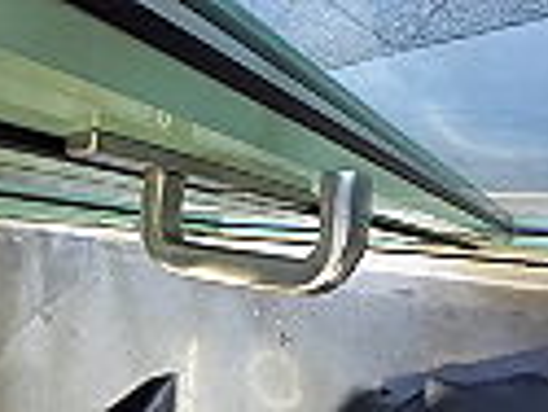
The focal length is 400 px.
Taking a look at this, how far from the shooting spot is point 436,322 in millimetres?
1086

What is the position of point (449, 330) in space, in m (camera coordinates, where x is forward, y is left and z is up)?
(1.065, -0.455, -0.327)

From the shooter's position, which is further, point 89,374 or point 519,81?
point 89,374

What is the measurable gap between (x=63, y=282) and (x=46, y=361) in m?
0.494

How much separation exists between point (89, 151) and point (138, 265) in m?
1.825

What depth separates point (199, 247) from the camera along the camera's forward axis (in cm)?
21.3

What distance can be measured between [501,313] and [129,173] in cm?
103.6

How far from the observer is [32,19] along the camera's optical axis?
0.111 metres

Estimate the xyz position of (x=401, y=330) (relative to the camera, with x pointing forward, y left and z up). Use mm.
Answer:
(1137, -354, -352)

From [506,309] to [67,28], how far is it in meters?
1.122

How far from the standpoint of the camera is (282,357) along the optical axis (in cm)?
135.4

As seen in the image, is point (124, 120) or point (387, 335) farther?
point (387, 335)

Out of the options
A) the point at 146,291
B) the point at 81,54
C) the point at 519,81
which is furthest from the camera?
the point at 146,291

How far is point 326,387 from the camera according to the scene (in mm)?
1243

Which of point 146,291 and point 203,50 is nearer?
point 203,50

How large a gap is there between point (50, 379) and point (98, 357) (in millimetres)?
548

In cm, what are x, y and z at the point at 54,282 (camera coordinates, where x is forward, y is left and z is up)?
(237.5, 136.0, -47.7)

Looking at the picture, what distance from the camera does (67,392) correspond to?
2.128 meters

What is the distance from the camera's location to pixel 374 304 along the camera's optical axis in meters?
1.191

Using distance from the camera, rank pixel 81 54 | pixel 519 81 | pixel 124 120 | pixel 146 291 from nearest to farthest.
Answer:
pixel 81 54 < pixel 124 120 < pixel 519 81 < pixel 146 291

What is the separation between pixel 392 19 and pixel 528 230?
1.949 feet

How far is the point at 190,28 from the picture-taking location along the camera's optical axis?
0.473 feet

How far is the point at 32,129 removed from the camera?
7.33 inches
